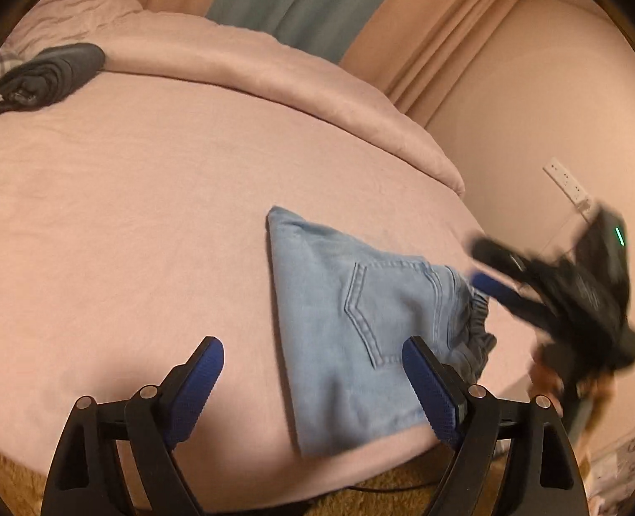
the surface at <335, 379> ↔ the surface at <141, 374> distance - 13 cm.
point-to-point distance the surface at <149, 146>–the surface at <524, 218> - 129 cm.
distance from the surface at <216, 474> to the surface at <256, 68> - 68 cm.
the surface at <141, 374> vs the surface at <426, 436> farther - The surface at <426, 436>.
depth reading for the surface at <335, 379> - 16 cm.
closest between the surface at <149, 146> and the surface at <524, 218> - The surface at <149, 146>.
